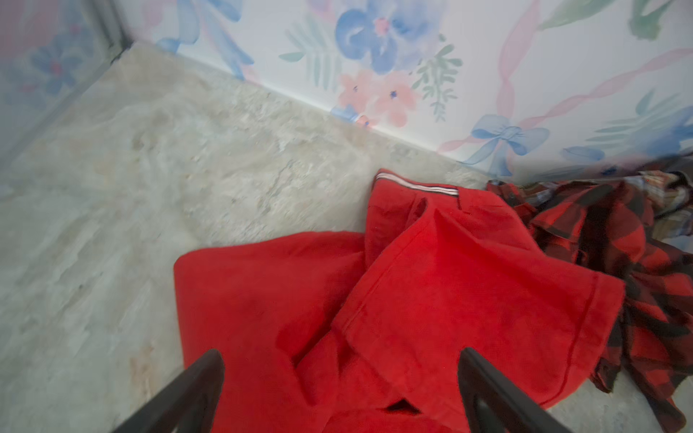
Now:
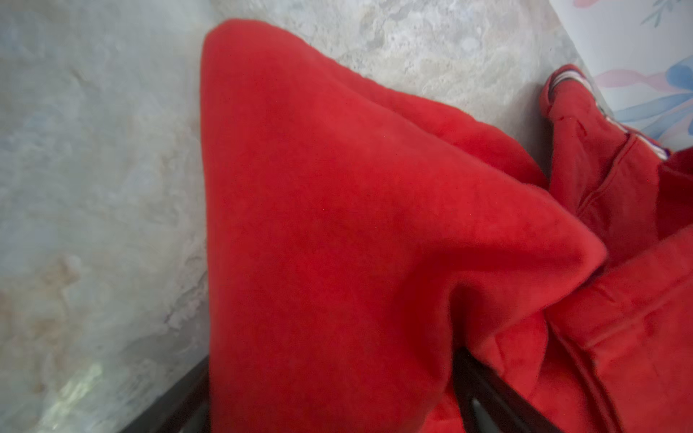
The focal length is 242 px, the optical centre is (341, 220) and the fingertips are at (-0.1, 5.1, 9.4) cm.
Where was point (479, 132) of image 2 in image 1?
[315, 240]
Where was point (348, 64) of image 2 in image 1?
[253, 227]
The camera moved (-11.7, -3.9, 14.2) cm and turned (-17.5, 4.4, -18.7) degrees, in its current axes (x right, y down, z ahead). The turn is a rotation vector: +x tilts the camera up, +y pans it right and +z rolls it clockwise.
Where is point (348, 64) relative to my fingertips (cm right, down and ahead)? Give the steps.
Same point in image 1: (253, 227)
Lens distortion: small
With the camera's turn undone = (253, 227) rotated by (17.5, -4.4, 18.7) degrees = (241, 116)
Disparity in x = 241 − 348 = -107 px
Pixels from centre = 241 − 341 = -100 px
Depth = (focal length × move right − pixels from centre × move ahead) ÷ disparity = (242 × (-11.7) − (-100) × 14.2) ÷ (-107) = (-2831.4 − (-1420)) ÷ (-107) = -1411.4 ÷ (-107) = 13.2 cm
Right of the camera ≈ 0.4 cm
Down from the camera ≈ -8.0 cm
Offset = (right, down, depth) − fingertips = (0.4, -8.0, 13.2) − (-0.1, 5.1, 9.4) = (0.5, -13.1, 3.8) cm
Between the fingers? no
